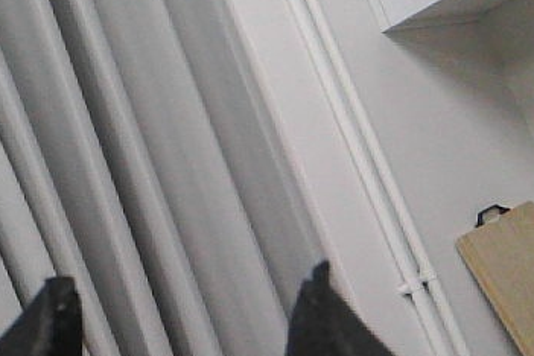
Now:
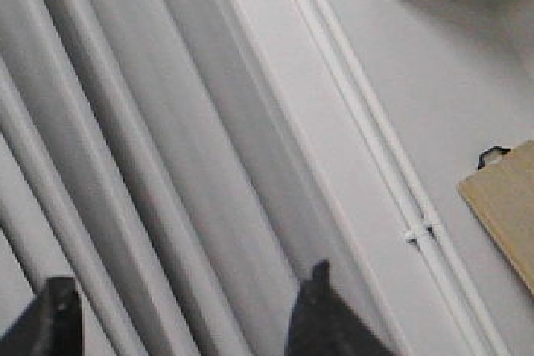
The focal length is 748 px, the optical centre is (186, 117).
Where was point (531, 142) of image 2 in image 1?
[531, 203]
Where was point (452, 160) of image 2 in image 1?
[452, 215]
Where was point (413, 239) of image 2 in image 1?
[407, 293]
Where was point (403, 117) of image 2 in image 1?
[406, 169]
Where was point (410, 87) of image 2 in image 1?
[413, 139]
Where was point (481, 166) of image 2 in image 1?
[480, 224]
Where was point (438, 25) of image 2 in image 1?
[445, 79]
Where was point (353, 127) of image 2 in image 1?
[355, 175]
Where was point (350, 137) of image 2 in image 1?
[351, 185]
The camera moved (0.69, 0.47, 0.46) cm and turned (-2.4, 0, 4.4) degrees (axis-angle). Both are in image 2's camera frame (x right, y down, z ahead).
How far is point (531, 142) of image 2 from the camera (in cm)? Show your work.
In image 1: (531, 203)
Lens distortion: small
Corrected for the turn = (531, 203) rotated by (2.4, 0, -4.4) degrees = (534, 145)
Disparity in x = 534 − 531 = 3 px, too small to triangulate
Depth ≈ 143.4 cm
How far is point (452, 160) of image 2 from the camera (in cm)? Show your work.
In image 1: (452, 215)
Lens distortion: small
Corrected for the turn = (452, 215) rotated by (2.4, 0, -4.4) degrees = (456, 163)
Disparity in x = 456 − 452 = 4 px, too small to triangulate
Depth ≈ 126.3 cm
